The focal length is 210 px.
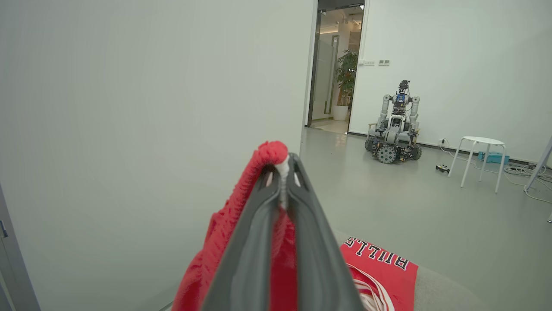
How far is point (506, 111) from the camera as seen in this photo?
8.547 feet

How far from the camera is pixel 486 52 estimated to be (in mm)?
2595

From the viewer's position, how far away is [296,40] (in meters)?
0.892

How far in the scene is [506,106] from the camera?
102.37 inches

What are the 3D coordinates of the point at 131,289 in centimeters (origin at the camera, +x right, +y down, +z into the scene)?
(-39.0, 38.2, 54.6)

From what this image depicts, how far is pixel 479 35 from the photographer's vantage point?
2.599 m

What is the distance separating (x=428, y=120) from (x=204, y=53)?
3.604 m

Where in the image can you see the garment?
[220,246]

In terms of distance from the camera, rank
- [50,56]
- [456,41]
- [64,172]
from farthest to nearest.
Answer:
[456,41] → [64,172] → [50,56]

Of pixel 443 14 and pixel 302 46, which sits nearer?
pixel 302 46

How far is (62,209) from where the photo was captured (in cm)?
40.4

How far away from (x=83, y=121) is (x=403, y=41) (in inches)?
153.06

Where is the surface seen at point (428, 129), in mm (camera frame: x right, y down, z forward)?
(2345, -283, 3171)

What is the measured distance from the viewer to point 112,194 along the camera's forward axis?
47.2cm

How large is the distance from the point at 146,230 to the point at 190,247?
0.566 feet

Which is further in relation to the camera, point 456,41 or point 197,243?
point 456,41

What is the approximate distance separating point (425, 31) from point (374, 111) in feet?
4.315

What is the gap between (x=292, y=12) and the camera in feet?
2.734
